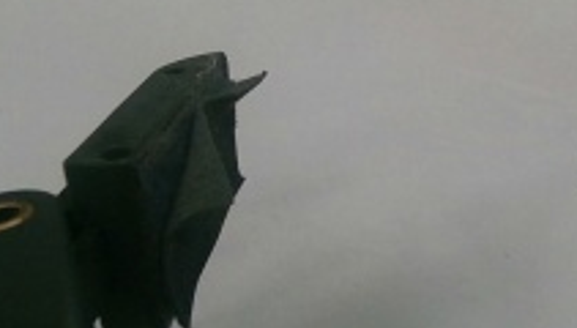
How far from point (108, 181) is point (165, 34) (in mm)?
133

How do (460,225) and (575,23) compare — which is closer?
(460,225)

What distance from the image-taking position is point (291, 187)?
0.161 meters

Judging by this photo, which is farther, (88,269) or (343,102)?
(343,102)

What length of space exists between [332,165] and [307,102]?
2.5 centimetres

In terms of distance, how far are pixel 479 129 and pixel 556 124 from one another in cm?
2.4

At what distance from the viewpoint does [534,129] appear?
0.170 m

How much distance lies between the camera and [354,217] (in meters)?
0.154

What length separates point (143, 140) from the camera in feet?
0.277

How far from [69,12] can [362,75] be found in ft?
0.338

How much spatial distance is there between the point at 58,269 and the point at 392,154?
4.36 inches

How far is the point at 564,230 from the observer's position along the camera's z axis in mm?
147

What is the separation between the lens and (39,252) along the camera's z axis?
0.074m

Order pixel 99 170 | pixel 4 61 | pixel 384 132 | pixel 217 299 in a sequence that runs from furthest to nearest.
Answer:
1. pixel 4 61
2. pixel 384 132
3. pixel 217 299
4. pixel 99 170

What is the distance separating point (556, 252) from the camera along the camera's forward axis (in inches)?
5.65

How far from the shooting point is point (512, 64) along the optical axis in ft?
0.615

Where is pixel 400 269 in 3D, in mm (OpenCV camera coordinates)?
(28, 26, 144)

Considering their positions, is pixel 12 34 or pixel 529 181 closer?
pixel 529 181

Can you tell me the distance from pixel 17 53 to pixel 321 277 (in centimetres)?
12.4

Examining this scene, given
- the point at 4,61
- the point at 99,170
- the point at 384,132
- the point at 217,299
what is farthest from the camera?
the point at 4,61

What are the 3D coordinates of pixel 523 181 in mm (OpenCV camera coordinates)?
(65, 5, 158)

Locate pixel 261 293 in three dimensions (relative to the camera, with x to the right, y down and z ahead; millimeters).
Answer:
(-6, 30, 143)

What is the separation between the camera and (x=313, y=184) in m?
0.162
